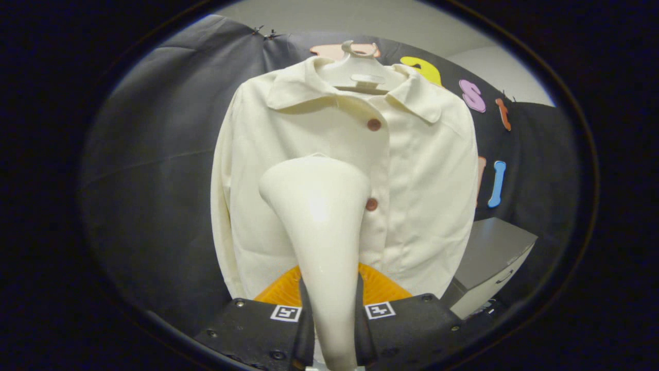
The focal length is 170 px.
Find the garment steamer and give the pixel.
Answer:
(319, 226)

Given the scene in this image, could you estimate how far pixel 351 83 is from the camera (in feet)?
0.570

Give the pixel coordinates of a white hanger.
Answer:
(360, 72)

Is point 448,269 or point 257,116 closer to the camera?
point 257,116

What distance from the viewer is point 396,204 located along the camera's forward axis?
18.5 centimetres

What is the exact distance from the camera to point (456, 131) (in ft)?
0.583

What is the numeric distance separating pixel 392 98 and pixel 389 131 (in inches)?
1.97

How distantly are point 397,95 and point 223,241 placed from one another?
32.3cm

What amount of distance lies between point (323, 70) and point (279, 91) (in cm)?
7.6

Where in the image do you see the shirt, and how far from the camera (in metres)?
(412,196), 0.185 metres

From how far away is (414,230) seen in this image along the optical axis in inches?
7.46

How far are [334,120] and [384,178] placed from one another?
9.2 centimetres

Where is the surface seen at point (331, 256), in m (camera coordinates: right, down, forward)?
(-0.001, 0.048, 0.103)

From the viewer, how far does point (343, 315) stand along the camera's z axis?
86mm

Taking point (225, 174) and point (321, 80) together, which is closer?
point (321, 80)

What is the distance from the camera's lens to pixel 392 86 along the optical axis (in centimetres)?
16.8

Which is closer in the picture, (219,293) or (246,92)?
(246,92)

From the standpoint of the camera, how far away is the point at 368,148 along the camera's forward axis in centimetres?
17.7

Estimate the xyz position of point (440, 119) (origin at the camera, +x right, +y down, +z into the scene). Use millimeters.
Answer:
(144, -113, 173)

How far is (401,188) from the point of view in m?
0.183

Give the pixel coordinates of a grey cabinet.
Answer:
(494, 257)
